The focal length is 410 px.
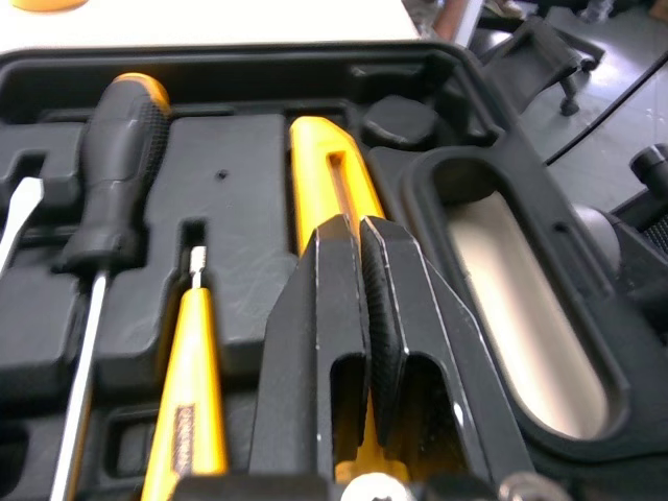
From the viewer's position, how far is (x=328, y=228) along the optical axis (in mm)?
82

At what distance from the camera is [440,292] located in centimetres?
6.9

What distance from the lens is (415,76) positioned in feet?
0.557

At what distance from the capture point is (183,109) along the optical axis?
161 millimetres

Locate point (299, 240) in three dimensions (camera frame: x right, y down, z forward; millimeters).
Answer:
(-10, -3, 114)

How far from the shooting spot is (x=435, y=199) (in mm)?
123

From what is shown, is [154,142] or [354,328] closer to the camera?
[354,328]

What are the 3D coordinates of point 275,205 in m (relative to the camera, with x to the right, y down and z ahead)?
(-0.017, -0.013, 0.120)

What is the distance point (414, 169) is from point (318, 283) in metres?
0.076

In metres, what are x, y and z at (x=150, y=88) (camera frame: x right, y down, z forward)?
(-0.065, -0.058, 0.145)

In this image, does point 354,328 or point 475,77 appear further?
point 475,77

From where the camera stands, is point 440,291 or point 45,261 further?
point 45,261

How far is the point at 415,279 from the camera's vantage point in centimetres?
6.9

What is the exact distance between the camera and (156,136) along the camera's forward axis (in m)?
0.136

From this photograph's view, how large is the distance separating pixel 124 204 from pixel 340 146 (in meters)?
0.066

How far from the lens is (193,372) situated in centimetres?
8.8

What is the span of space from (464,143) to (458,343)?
104 millimetres

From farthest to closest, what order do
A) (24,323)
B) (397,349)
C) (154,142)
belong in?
(154,142) → (24,323) → (397,349)

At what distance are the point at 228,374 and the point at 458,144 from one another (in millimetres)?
115

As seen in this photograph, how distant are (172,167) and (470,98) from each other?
108mm

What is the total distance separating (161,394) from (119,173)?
0.066m

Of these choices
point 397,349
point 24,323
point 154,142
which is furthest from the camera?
point 154,142

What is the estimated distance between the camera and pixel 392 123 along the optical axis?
156 millimetres
